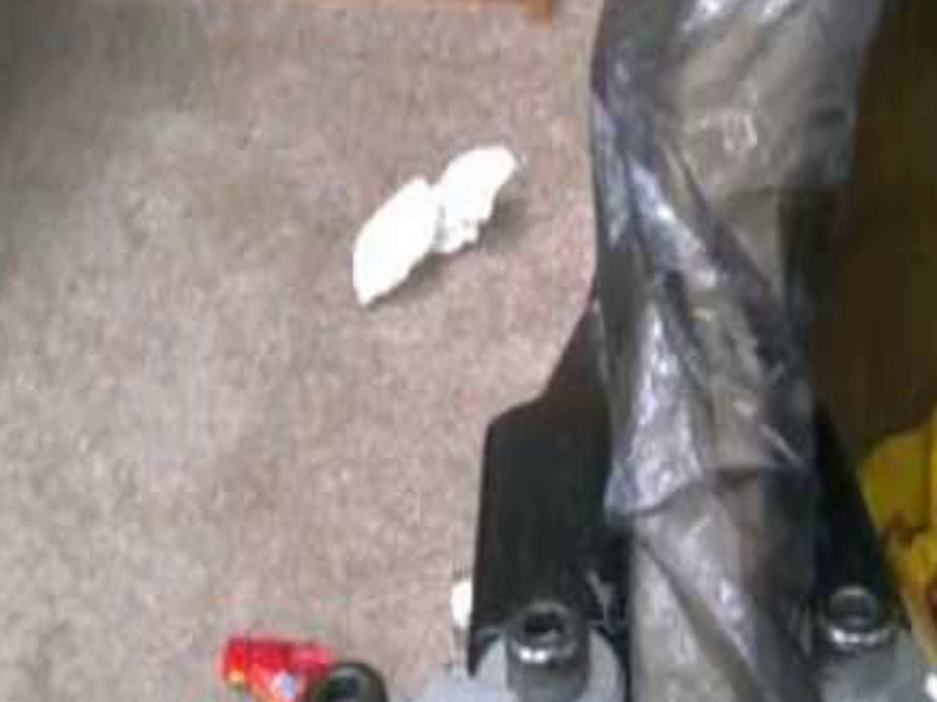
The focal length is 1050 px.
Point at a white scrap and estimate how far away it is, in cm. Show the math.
Pixel: (420, 223)
Opposite edges: (354, 263), (516, 167)
Size in the image = sqrt((516 - 354)^2 + (263 - 167)^2) = 188 px
Actual size: about 11.2 cm
Depth = focal length * actual size / size in the image = 1050 * 11.2 / 188 = 62.6 cm
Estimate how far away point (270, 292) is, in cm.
67.3
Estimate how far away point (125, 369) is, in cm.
64.7
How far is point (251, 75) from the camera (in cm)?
77.6
